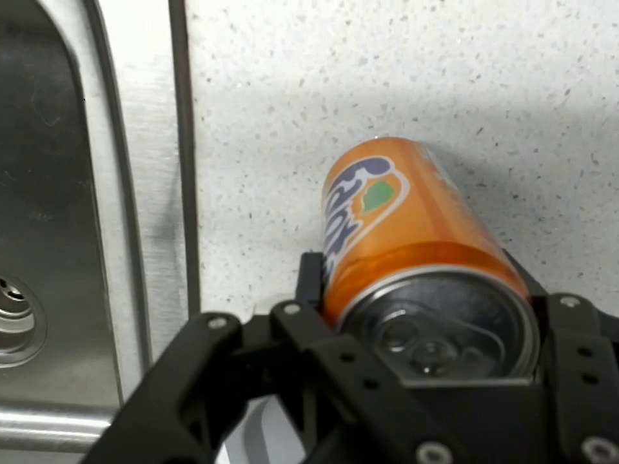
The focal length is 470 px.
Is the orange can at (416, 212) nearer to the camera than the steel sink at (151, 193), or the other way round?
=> Looks like the orange can.
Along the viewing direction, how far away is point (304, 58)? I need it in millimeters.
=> Approximately 203 millimeters.
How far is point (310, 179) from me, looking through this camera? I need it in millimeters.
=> Depth: 227 millimeters.
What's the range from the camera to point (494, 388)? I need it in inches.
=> Somewhere near 3.7 inches.
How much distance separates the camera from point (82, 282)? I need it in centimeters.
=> 41.0 centimeters.
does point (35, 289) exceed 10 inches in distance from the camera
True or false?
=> true
